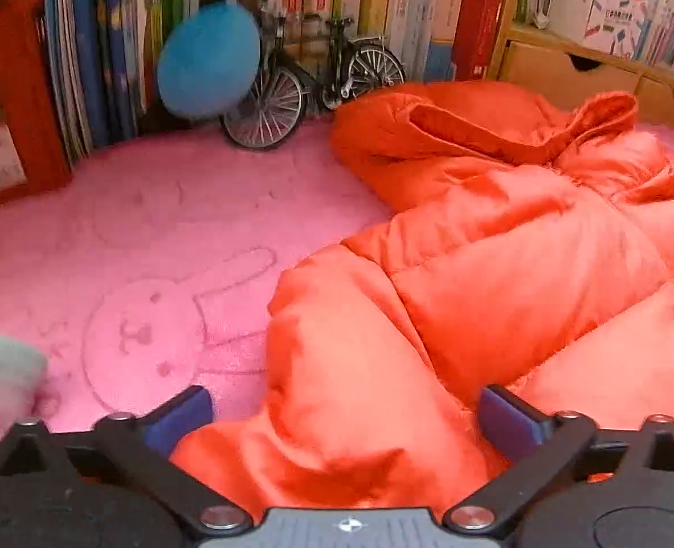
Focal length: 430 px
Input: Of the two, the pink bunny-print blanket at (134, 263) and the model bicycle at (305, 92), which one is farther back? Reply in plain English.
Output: The model bicycle is the farther one.
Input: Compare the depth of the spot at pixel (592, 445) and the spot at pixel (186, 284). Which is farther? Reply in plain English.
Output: My answer is the spot at pixel (186, 284).
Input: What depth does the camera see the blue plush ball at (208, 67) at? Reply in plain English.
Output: About 24.9 cm.
